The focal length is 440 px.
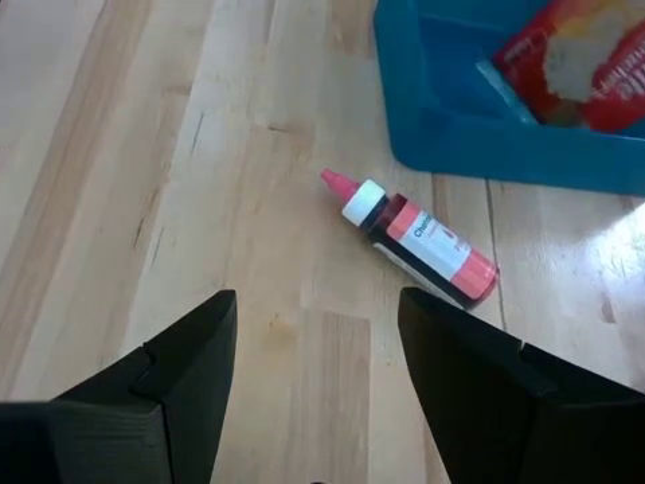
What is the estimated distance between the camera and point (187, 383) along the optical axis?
0.07 meters

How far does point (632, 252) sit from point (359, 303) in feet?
0.73

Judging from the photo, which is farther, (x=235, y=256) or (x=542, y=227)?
(x=542, y=227)

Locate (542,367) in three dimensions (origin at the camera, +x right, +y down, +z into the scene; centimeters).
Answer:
(3.3, 1.9, 6.9)

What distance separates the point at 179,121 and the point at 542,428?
271mm

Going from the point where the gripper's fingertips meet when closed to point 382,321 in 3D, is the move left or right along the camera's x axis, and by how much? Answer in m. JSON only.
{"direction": "right", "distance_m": 0.033}

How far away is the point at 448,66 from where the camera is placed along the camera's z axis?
0.37 m

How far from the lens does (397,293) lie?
27.0 cm

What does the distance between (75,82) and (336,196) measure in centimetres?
18.4

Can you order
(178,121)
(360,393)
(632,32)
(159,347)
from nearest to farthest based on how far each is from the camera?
(159,347), (360,393), (178,121), (632,32)

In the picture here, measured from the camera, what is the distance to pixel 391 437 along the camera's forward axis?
0.765 feet

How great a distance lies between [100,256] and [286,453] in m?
0.14

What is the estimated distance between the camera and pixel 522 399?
63 mm

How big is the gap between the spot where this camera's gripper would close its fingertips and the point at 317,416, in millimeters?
138

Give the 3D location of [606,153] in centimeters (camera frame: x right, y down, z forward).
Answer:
(18.4, -5.7, 29.7)

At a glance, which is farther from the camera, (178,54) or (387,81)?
(387,81)

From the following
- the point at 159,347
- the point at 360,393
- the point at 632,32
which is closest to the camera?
the point at 159,347

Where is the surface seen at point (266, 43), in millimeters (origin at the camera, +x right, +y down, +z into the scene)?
(-43, -151, 330)

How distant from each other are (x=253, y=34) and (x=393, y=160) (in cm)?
14.5

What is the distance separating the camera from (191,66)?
301mm

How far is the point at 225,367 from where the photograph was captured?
8.9 centimetres

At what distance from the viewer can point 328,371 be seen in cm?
23.8

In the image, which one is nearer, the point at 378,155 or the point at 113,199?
the point at 113,199

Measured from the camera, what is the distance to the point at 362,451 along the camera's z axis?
22.6 cm

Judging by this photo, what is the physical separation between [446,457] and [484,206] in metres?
0.26

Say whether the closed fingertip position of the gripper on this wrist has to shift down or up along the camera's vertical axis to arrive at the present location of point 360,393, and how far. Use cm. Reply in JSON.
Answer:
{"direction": "down", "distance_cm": 6.3}

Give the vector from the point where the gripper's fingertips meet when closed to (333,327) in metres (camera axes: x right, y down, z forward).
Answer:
(0.004, 0.030, 0.140)
